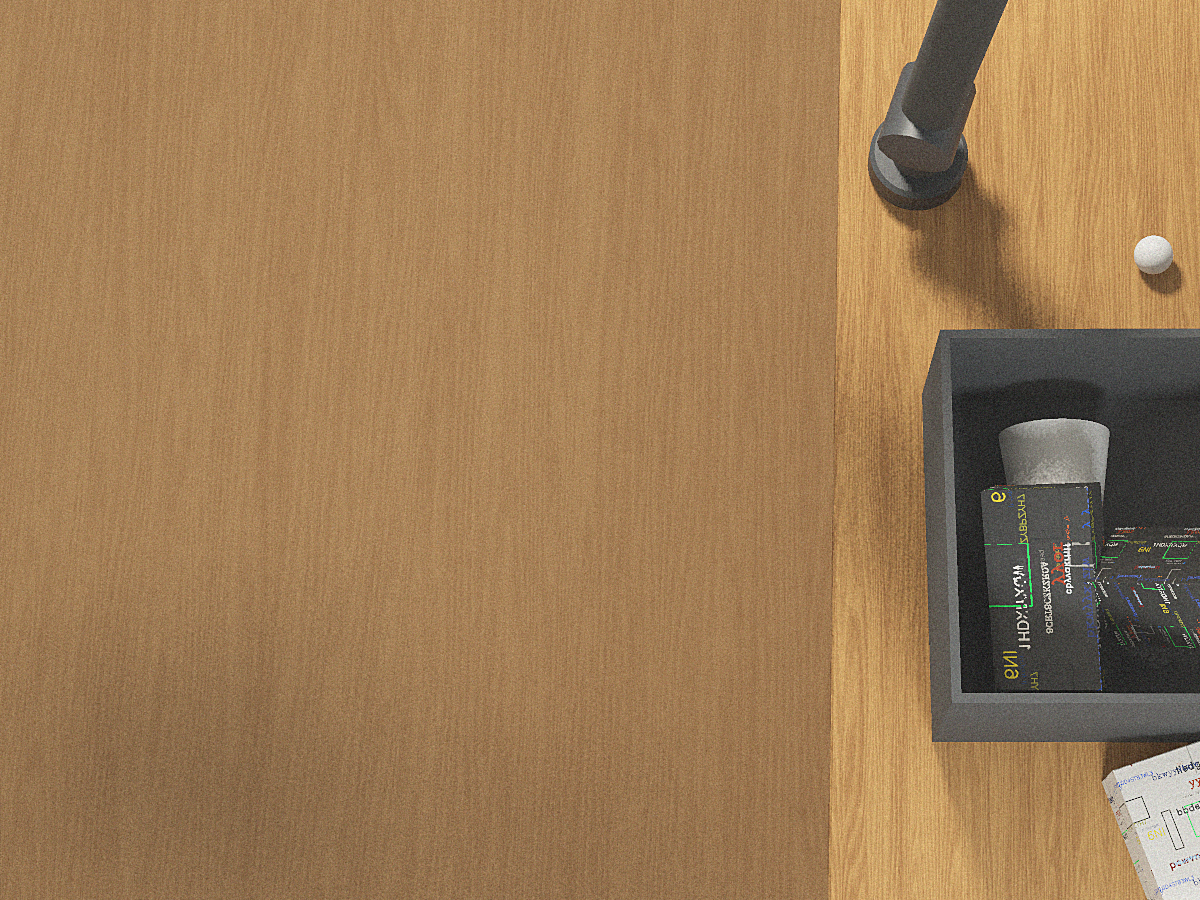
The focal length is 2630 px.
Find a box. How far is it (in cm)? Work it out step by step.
Pixel: (1046, 587)
Endpoints: (1040, 484), (1055, 690)
Apparent size = sqrt((1055 - 1040)**2 + (690 - 484)**2) = 207 px
Actual size ~ 16.5 cm
Depth = focal length * actual size / apparent size = 2630 * 16.5 / 207 = 209.6 cm
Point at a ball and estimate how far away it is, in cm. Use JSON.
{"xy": [1153, 254], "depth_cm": 224.3}
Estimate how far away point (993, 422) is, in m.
2.23
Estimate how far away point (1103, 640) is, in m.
2.09
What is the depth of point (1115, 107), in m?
2.32
